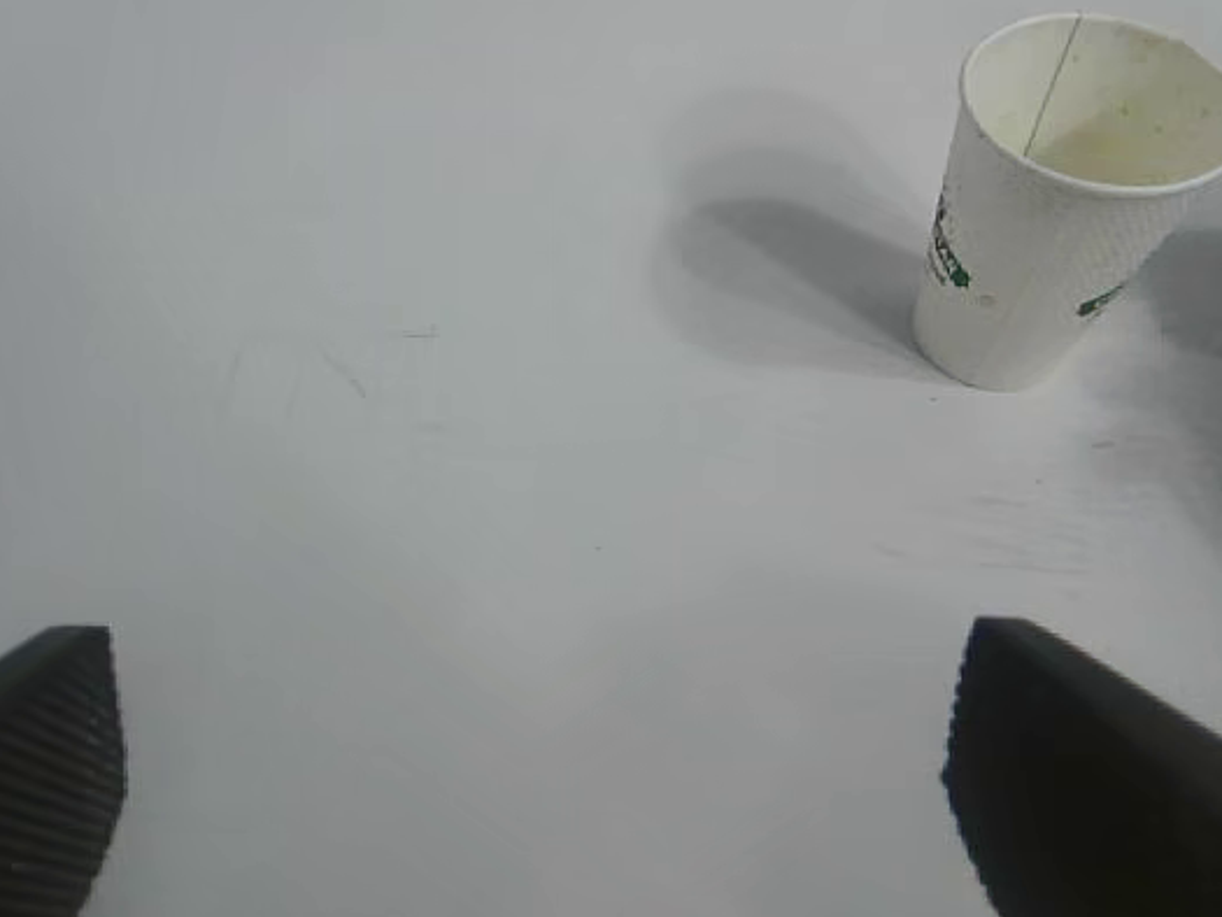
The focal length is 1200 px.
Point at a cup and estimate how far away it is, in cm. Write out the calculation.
Location: (1095, 122)
Edge pixels: (959, 111), (1136, 269)
Apparent span = sqrt((1136 - 959)^2 + (269 - 111)^2) = 237 px
Physical span ≈ 7.8 cm
Depth = focal length * physical span / apparent span = 1200 * 7.8 / 237 = 39.5 cm
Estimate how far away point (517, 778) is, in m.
0.371
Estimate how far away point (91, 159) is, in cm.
53.4
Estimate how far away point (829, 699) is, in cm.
38.8
